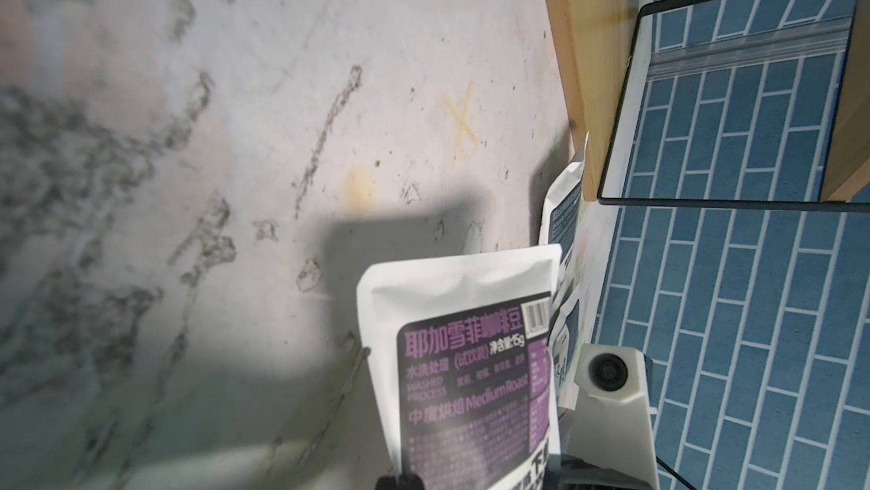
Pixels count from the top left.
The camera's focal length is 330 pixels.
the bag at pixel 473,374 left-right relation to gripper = right
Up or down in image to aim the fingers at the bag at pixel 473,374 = up
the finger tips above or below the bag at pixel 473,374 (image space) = below
